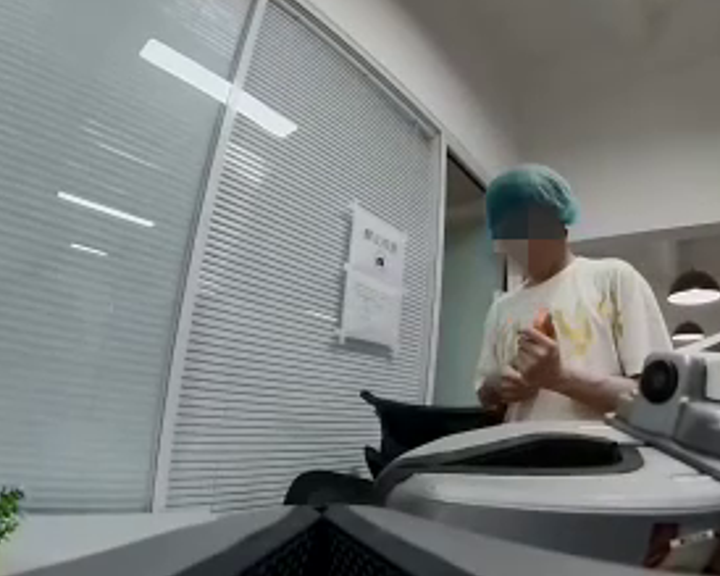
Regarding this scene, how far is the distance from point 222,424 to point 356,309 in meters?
0.622

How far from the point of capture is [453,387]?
239.1 centimetres

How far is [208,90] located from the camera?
1.032m

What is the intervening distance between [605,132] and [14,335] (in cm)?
344.9

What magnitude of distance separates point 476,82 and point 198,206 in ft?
7.674

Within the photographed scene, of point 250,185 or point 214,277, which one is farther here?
point 250,185

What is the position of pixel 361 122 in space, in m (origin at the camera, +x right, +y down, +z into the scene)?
(0.013, -0.677, 1.563)

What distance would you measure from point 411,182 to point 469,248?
1154mm

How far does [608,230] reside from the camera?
2.480 metres

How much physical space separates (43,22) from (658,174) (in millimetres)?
3206

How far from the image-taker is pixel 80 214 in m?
0.754

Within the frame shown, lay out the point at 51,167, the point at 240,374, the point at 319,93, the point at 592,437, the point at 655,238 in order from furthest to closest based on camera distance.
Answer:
the point at 655,238, the point at 319,93, the point at 240,374, the point at 51,167, the point at 592,437

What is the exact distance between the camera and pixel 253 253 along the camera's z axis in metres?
1.103

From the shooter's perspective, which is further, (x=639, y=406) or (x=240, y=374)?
(x=240, y=374)

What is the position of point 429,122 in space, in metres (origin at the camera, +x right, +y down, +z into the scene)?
(0.359, -0.835, 1.931)

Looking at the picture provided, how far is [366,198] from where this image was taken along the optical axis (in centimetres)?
152.3

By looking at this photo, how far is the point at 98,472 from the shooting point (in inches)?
28.19

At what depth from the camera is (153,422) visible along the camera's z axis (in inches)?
32.62

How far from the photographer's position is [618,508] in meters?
0.087

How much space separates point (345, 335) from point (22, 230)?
3.238 feet

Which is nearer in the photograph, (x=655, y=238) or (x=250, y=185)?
(x=250, y=185)

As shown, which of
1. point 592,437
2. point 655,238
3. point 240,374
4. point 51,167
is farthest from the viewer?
point 655,238

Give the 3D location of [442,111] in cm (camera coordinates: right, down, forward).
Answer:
(46.5, -97.0, 209.6)
